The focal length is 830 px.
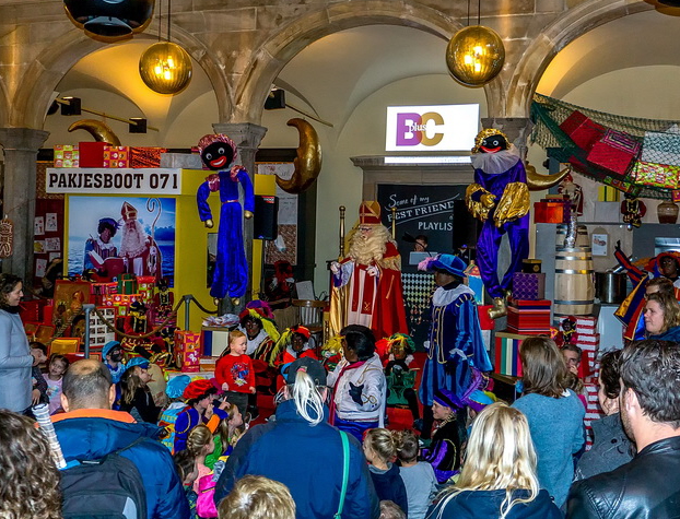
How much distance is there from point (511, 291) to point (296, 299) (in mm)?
4428

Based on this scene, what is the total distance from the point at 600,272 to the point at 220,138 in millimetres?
4957

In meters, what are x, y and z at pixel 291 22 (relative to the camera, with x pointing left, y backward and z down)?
(0.52, -8.96, -2.56)

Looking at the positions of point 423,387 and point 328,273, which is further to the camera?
point 328,273

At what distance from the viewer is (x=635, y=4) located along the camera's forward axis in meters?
7.73

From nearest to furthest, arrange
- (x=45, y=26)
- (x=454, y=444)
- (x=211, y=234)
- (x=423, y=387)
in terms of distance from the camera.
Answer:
(x=454, y=444) → (x=423, y=387) → (x=45, y=26) → (x=211, y=234)

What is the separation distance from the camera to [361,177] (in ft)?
45.0

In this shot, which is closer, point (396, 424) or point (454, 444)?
point (454, 444)

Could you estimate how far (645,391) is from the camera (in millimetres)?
2097

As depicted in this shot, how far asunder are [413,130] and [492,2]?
472 cm

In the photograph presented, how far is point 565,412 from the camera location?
3.47 metres

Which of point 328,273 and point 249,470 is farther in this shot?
point 328,273

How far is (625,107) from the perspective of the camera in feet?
38.7

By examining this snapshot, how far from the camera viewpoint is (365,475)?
288 cm

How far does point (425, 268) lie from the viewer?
6.96m

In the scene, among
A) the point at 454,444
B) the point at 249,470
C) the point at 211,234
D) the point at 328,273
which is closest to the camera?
the point at 249,470

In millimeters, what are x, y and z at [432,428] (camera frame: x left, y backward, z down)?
(-707, -6383, 1295)

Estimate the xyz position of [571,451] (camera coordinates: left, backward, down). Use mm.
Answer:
(-979, -3527, 814)

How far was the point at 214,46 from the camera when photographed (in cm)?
929

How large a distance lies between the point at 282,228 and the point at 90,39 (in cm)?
505

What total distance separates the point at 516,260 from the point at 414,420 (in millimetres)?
1853

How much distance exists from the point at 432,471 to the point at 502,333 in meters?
3.92

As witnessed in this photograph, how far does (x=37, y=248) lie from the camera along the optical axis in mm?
14521
